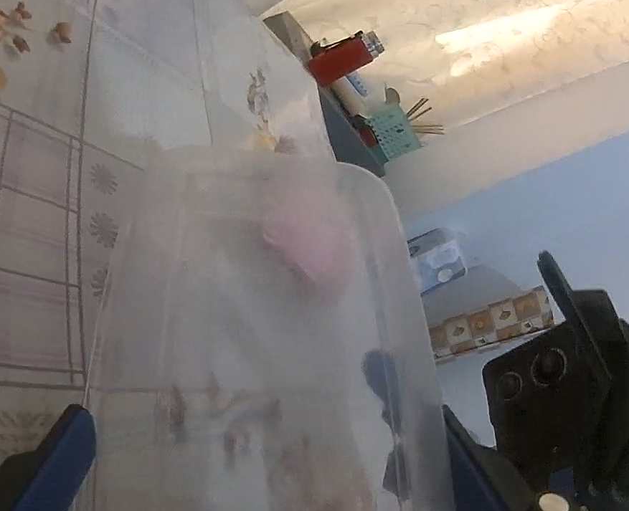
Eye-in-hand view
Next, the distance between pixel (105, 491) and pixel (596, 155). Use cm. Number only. 153.4
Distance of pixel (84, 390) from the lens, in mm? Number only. 112
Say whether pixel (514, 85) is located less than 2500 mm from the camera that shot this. yes
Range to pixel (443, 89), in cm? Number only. 138.2
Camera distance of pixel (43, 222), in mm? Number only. 122
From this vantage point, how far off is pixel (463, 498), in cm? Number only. 8.9
